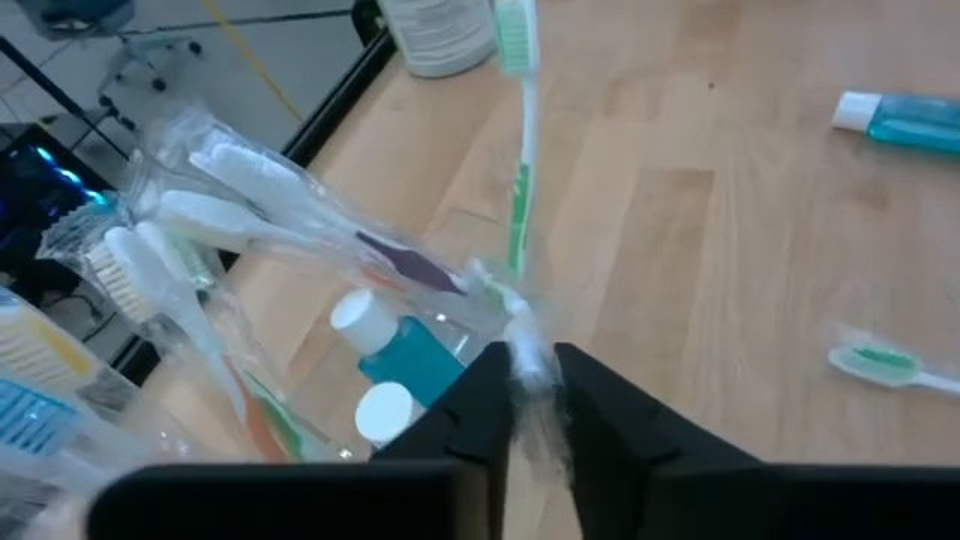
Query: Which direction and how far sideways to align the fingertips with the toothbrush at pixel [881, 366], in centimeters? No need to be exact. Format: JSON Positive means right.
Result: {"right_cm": 17}
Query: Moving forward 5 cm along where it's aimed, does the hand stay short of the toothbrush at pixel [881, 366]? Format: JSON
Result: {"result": true}
